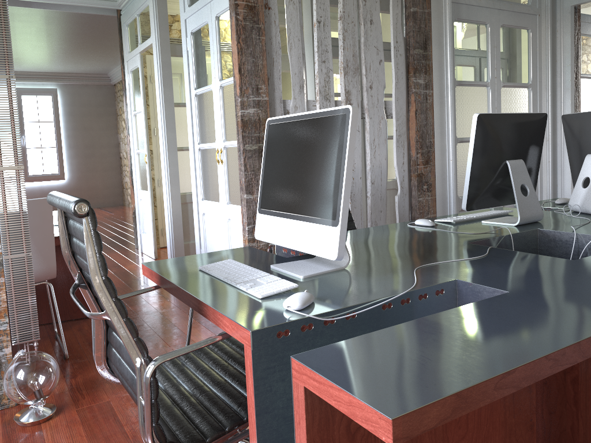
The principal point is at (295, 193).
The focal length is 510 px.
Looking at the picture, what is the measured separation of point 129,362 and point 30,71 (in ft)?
36.4

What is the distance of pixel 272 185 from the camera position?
5.53 feet

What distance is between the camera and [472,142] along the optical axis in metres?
2.13

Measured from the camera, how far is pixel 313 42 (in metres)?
4.69

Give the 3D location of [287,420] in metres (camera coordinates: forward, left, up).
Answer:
(1.12, 0.02, -0.50)

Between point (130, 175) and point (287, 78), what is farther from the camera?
point (287, 78)

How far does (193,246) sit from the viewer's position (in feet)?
16.9

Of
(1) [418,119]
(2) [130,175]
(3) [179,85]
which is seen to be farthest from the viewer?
(2) [130,175]

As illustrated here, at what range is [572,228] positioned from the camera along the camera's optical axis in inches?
80.8

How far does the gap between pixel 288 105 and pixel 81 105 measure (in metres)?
9.78

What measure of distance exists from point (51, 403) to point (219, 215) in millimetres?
1786

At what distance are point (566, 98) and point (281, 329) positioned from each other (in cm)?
393

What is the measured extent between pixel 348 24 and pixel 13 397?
2614 mm

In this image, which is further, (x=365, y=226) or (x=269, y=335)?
(x=365, y=226)

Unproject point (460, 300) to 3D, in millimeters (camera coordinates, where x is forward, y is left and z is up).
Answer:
(1384, -446, -292)

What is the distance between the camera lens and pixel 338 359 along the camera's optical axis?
2.97 feet

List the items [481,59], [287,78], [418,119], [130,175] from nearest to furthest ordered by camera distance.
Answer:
[418,119] → [481,59] → [130,175] → [287,78]

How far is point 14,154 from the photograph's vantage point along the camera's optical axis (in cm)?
228

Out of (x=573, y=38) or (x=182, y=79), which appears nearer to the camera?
(x=573, y=38)

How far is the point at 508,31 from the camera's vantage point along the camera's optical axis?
3.97 meters

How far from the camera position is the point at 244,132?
2.77 metres

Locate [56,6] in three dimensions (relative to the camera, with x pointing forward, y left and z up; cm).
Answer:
(569, 266, 208)

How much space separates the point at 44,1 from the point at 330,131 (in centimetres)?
514
